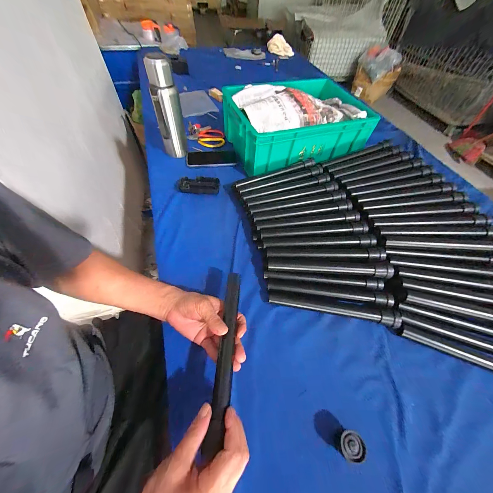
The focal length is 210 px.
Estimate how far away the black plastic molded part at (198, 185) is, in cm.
60.2
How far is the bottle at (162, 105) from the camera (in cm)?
60.1
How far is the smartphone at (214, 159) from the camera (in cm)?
67.0
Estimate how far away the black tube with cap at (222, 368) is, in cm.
31.5
